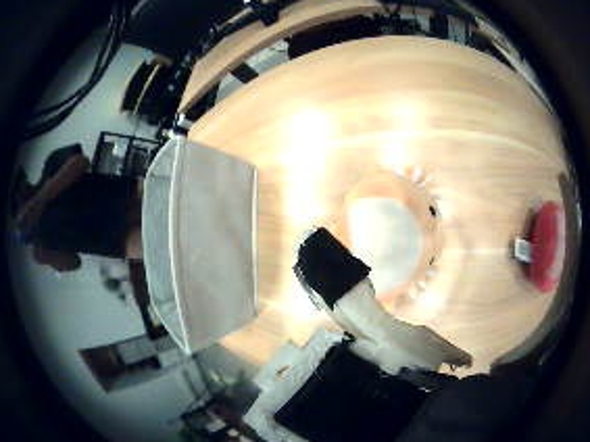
Question: Measure how much further back the spot at (411,130) is relative to the spot at (347,219). Use m. A rough figure will do. Digits only.
Answer: 0.04

Question: The spot at (384,267) vs the spot at (178,247): is the first one farther from the camera?
Answer: No.

Question: whether the spot at (222,297) is farther from the viewer than the spot at (263,299)
Answer: No.

Question: Distance of the spot at (384,267) relative to the spot at (347,219) (m)? A rough figure will do. Digits only.
Answer: 0.05

Question: In three-dimensional space, how far apart are the spot at (178,247) and the spot at (263,299) (m)? A rough figure will do. Digits only.
Answer: 0.20

